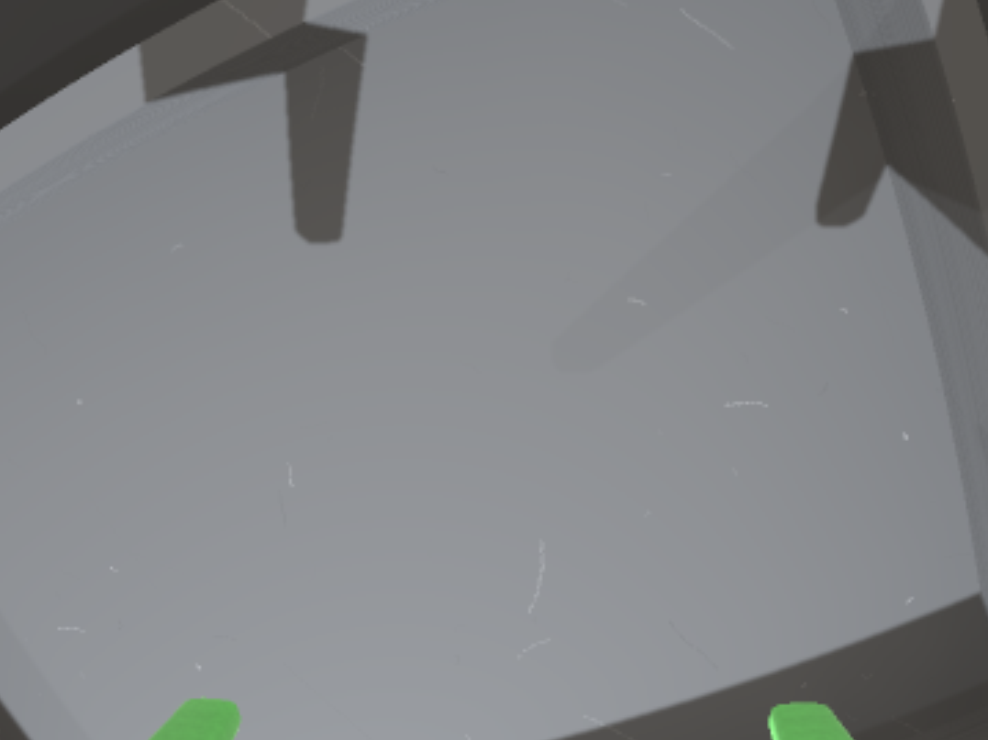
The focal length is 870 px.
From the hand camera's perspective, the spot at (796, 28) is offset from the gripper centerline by 76 mm up.
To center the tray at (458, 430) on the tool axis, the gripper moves 8 mm to the left and 20 mm up.
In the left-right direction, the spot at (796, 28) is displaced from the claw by 38 mm to the right.
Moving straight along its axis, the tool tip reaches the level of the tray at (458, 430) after 40 mm.
